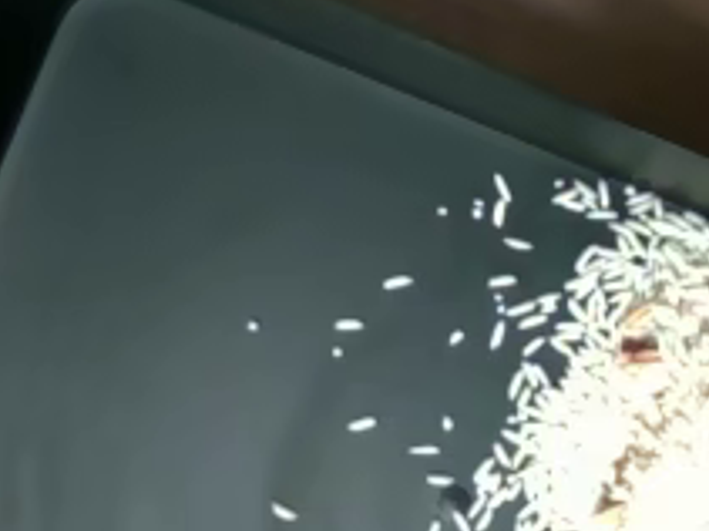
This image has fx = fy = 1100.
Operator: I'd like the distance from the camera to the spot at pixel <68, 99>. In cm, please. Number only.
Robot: 26.0
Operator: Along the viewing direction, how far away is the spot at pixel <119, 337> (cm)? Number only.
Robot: 26.2
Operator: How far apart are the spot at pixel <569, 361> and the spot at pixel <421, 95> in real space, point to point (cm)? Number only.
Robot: 6.9
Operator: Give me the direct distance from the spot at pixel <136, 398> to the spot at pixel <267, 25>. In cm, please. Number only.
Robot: 8.9
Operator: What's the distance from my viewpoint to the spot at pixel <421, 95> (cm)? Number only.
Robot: 24.7
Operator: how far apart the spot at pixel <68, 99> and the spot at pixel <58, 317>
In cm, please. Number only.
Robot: 4.9
